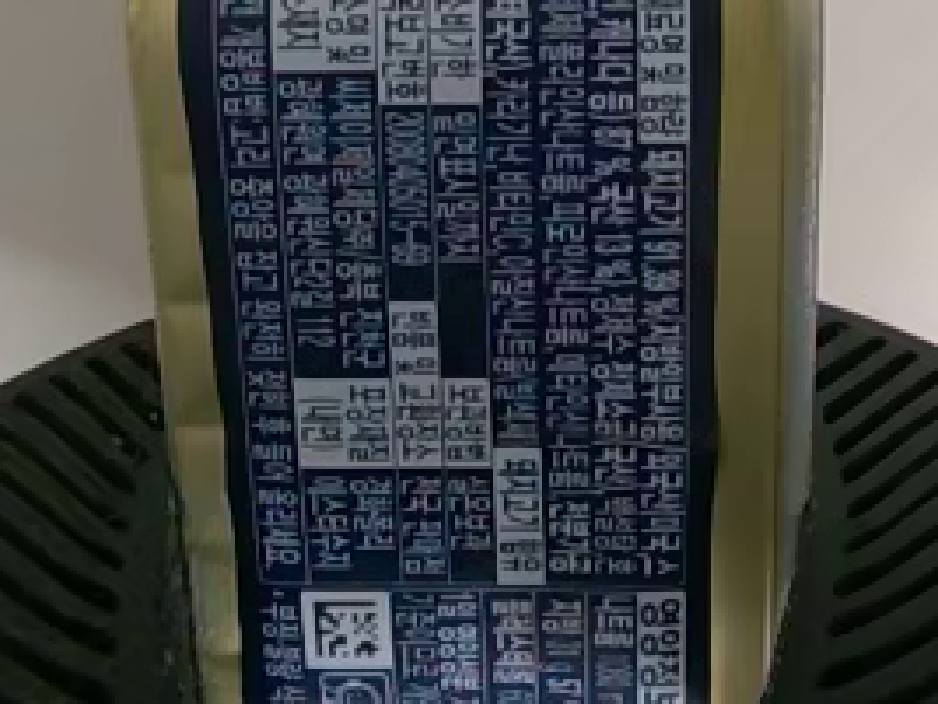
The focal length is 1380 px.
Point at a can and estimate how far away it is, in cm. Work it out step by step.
Position in the image: (481, 117)
Endpoints: (167, 411), (808, 357)
Span in the image = √((808 − 167)² + (411 − 357)²) = 643 px
Real span ≈ 4.6 cm
Distance = focal length × real span / span in the image = 1380 × 4.6 / 643 = 9.9 cm
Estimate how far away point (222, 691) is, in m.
0.105
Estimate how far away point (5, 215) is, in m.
0.166
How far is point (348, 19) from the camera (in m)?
0.092
